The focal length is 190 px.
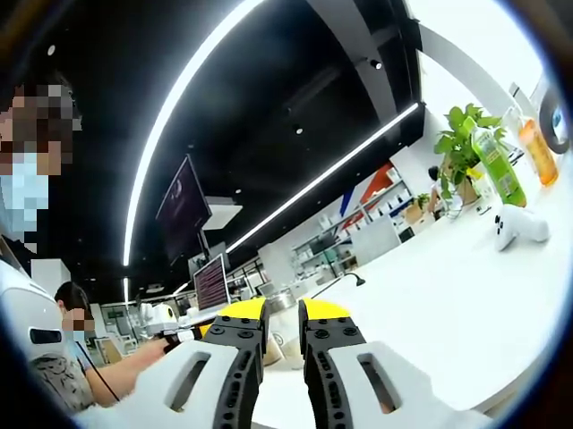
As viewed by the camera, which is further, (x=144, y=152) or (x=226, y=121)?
(x=226, y=121)

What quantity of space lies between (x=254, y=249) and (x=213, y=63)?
17.114 feet

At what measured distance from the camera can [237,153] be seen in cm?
291.0

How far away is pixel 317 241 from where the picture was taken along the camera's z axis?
168.77 inches

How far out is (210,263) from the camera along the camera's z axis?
865mm

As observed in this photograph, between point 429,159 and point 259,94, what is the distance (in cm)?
466.3

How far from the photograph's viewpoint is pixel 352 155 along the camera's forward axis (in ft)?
11.791

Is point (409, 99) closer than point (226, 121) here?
No

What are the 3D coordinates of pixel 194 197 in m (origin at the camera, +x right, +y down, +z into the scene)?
(-0.403, -0.075, 0.779)

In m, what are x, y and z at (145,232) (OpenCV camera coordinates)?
(-3.092, 0.424, 3.355)

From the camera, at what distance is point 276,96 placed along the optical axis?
220.9cm

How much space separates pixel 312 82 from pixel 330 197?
383.2 centimetres

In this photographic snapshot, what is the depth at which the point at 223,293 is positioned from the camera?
0.736 meters

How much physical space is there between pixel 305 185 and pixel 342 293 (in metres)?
3.924

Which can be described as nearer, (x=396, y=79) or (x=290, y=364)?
(x=290, y=364)

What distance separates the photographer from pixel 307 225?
576.9 centimetres

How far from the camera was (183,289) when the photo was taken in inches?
196.31
